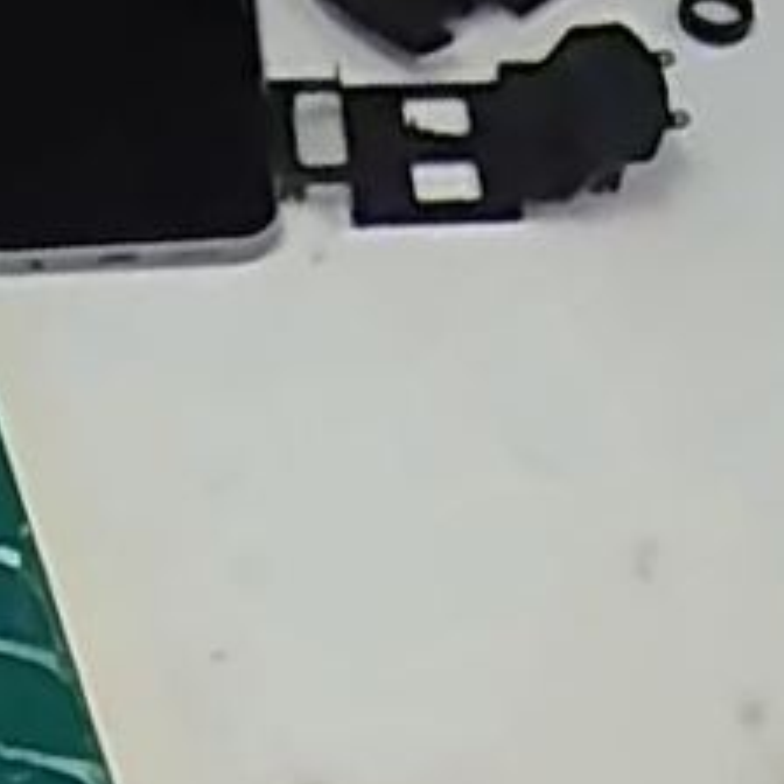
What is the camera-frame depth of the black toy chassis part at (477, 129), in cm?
50.1
